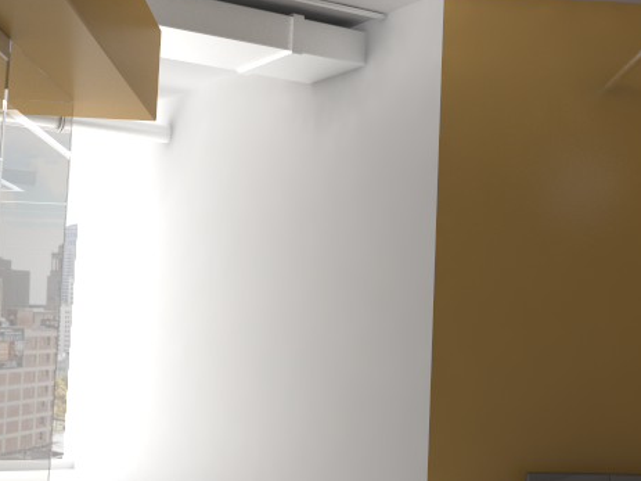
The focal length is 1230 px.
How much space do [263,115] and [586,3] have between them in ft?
12.6

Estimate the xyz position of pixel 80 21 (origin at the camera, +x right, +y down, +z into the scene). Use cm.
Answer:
(-126, -116, 665)

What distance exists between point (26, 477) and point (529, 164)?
4.41 meters

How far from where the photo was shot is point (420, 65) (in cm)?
999

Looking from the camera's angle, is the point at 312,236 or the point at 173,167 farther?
the point at 173,167

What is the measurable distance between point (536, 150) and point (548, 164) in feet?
0.49

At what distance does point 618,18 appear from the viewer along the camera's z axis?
974 cm

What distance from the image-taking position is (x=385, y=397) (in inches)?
395

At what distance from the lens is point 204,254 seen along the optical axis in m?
13.4

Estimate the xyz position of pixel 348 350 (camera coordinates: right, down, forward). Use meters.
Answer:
(0.24, 0.94, 10.60)

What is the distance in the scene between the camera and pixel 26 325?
7.80 metres

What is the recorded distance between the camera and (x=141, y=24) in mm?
8555

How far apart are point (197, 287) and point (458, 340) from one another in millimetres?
4607

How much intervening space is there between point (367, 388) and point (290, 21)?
3149mm

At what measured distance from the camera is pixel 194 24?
9958 mm

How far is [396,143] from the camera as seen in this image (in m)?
10.2

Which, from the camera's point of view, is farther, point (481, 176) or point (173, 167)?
point (173, 167)

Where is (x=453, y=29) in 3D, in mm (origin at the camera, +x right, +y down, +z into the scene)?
(1061, -1682, 9744)

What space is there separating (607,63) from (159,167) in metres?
6.49

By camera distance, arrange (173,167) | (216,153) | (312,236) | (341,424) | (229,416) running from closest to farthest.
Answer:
(341,424)
(312,236)
(229,416)
(216,153)
(173,167)

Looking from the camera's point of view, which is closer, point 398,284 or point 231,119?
point 398,284

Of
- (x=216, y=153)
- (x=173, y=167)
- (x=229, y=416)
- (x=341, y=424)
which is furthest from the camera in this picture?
(x=173, y=167)

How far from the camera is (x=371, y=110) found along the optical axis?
1060cm
